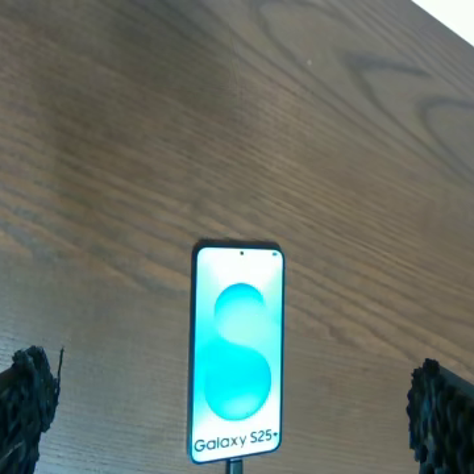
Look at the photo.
How far should I advance the hand so its fingertips are level with the phone?
[A] 30.7 cm [B] 17.8 cm
Answer: [B] 17.8 cm
